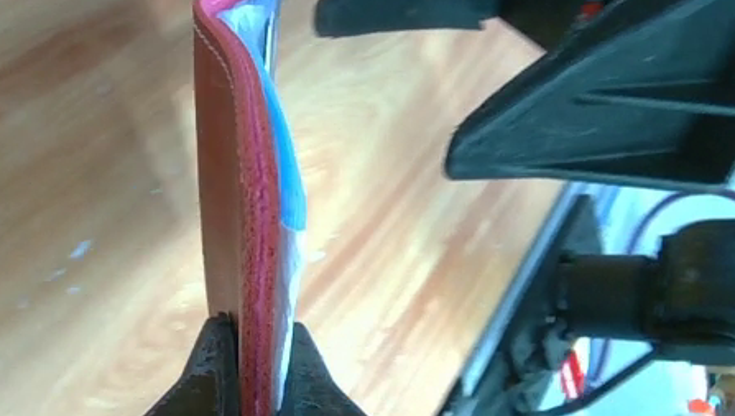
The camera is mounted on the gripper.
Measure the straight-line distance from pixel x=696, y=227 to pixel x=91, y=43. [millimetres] 419 mm.
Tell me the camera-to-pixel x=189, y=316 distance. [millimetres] 257 mm.
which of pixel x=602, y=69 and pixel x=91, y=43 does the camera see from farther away Pixel x=91, y=43.
